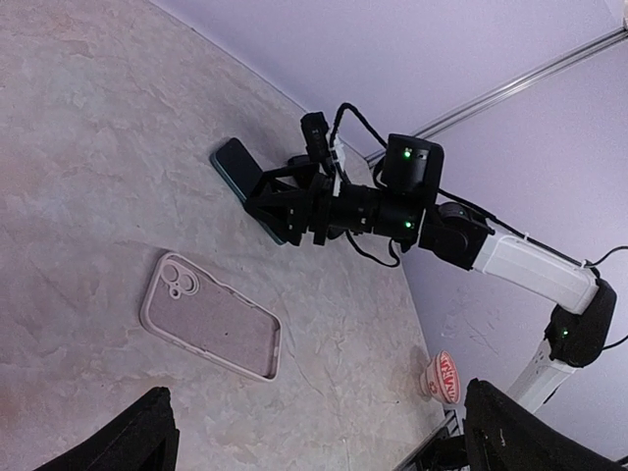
**Question:** For this image, determine the depth of the spot at (335,449).
**Answer:** 353 mm from the camera.

**Question:** i need the depth for the spot at (546,313)
**Answer:** Somewhere near 674 mm.

**Question:** I need to know: is the spot at (407,192) nearer the camera than the spot at (371,120) is? True or false?
**Answer:** true

**Question:** So how far away from us is the spot at (115,309) in this picture?
**Answer:** 226 mm from the camera.

**Question:** The spot at (180,29) from the spot at (546,313), distance?
**Answer:** roughly 932 mm

**Question:** distance between the spot at (115,309) and the spot at (335,449)?
**Answer:** Roughly 290 mm in a straight line.

**Question:** How far is the spot at (371,120) located from the spot at (292,109)?
**Answer:** Looks like 270 mm.

**Question:** Estimate the distance between the camera and the spot at (292,109).
**Answer:** The depth is 676 mm.

